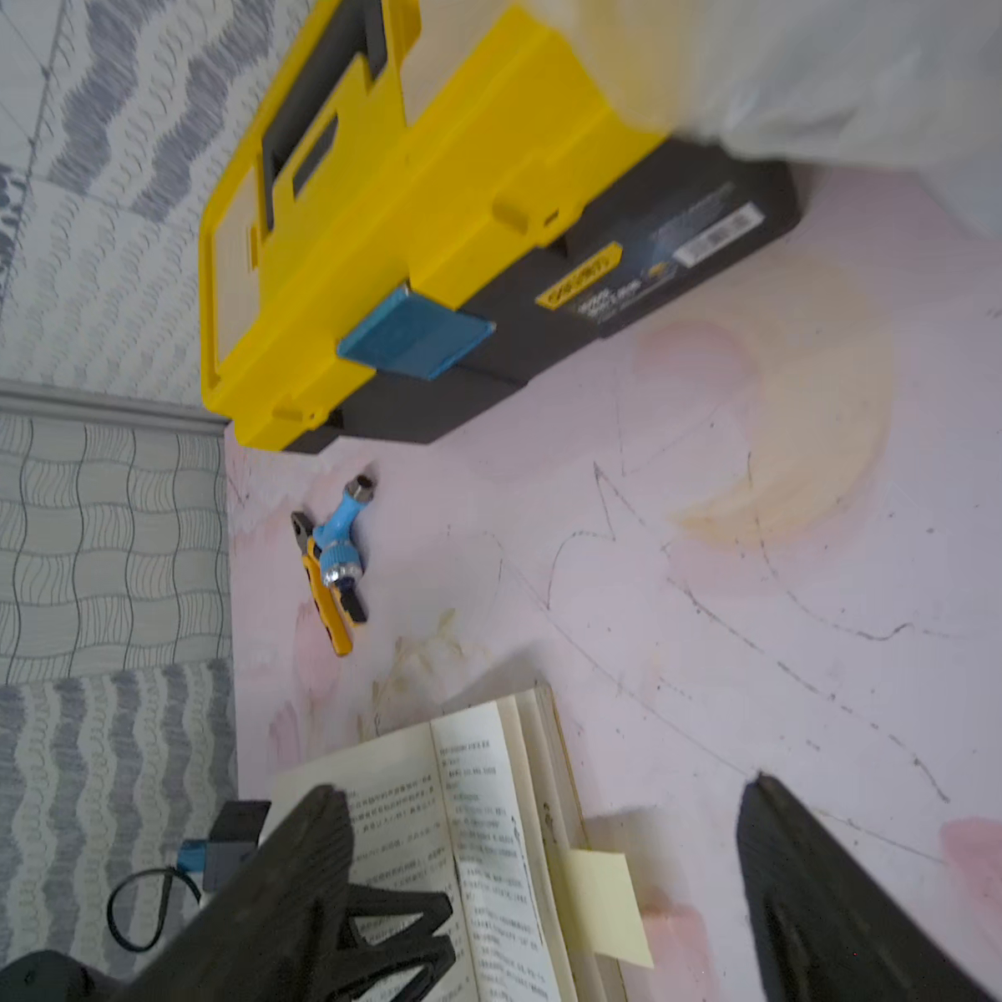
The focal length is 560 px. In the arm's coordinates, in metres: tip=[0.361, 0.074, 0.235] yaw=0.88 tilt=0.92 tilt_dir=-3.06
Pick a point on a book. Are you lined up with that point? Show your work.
Book: at (458, 787)
Spot straight below the gripper: (867, 670)
Gap right in the image ≈ -0.281 m
Gap up in the image ≈ -0.109 m
Image right, in the arm's axes = (cos(yaw), sin(yaw)) = (cos(0.88), sin(0.88)) = (0.637, 0.771)
Image up, in the arm's axes = (-sin(yaw), cos(yaw)) = (-0.771, 0.637)
Move = gap right × image right + gap up × image up = -0.281 × (0.637, 0.771) + (-0.109) × (-0.771, 0.637) = (-0.095, -0.286) m
New position = tip + move = (0.361, 0.074) + (-0.095, -0.286) = (0.266, -0.212) m
Distance to move = √((-0.095)² + (-0.286)²) = 0.301 m
Lined up (within 0.02 m)? 0.301 ≥ 0.02, so no
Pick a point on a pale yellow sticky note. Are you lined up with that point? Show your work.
Pale yellow sticky note: at (598, 888)
Spot straight below the gripper: (867, 670)
Gap right in the image ≈ -0.144 m
Gap up in the image ≈ -0.128 m
Image right, in the arm's axes = (cos(yaw), sin(yaw)) = (cos(0.88), sin(0.88)) = (0.637, 0.771)
Image up, in the arm's axes = (-sin(yaw), cos(yaw)) = (-0.771, 0.637)
Move = gap right × image right + gap up × image up = -0.144 × (0.637, 0.771) + (-0.128) × (-0.771, 0.637) = (0.007, -0.193) m
New position = tip + move = (0.361, 0.074) + (0.007, -0.193) = (0.368, -0.119) m
Distance to move = √(0.007² + (-0.193)²) = 0.193 m
Lined up (within 0.02 m)? 0.193 ≥ 0.02, so no
